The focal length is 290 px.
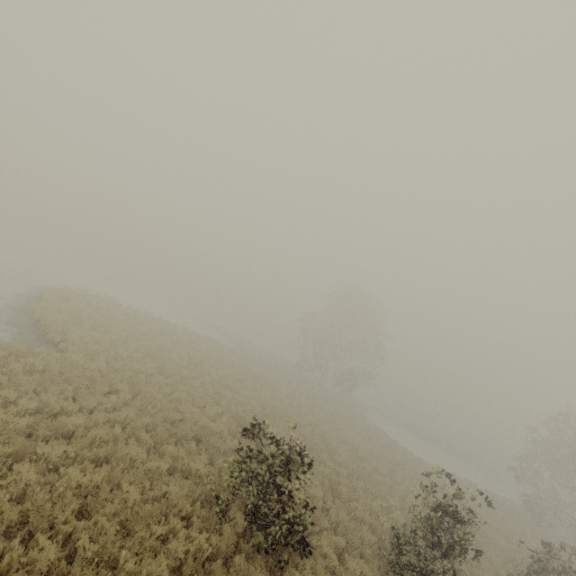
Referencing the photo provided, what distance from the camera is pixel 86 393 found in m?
10.2

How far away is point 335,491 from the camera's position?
13273 millimetres

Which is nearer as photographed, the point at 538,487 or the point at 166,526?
the point at 166,526

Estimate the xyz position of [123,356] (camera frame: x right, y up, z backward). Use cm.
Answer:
(-896, -376, -1572)

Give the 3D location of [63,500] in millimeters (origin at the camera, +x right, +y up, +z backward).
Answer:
(-4888, -4634, -6270)

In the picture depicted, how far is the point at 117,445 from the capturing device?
8.48 metres

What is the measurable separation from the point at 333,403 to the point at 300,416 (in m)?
17.4

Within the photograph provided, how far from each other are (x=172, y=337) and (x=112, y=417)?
1629 centimetres

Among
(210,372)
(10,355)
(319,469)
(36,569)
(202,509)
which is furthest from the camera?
(210,372)

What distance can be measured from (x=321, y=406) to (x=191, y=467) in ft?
83.0

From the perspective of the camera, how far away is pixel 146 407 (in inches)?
480

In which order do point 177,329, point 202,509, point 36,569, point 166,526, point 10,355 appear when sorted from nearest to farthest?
point 36,569 → point 166,526 → point 202,509 → point 10,355 → point 177,329

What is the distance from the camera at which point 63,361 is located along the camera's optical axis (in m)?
11.9

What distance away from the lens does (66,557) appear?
555cm

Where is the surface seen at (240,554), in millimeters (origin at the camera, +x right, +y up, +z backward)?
(-1222, -6902, -7449)

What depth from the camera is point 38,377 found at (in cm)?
998

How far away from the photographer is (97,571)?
559cm

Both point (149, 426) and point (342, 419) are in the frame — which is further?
point (342, 419)

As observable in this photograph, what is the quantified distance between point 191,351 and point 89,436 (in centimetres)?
1578

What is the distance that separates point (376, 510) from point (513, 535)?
58.9 ft

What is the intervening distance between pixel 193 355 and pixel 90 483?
647 inches

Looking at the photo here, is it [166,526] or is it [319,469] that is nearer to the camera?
[166,526]
